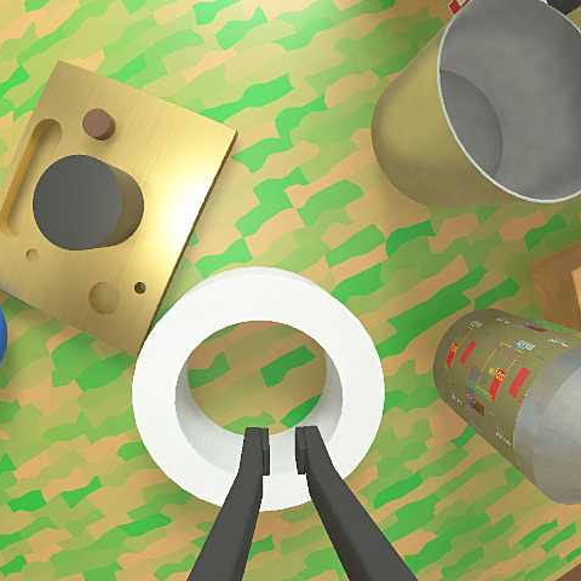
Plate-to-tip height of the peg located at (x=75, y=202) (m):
0.04
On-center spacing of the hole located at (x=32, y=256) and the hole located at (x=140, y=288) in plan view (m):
0.06
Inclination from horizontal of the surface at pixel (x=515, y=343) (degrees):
90
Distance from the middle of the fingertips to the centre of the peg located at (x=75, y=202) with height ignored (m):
0.12
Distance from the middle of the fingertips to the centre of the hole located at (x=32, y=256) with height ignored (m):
0.14
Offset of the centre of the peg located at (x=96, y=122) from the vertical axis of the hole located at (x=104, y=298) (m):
0.09
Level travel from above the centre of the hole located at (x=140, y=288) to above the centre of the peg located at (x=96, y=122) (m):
0.08
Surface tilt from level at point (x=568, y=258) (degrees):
90
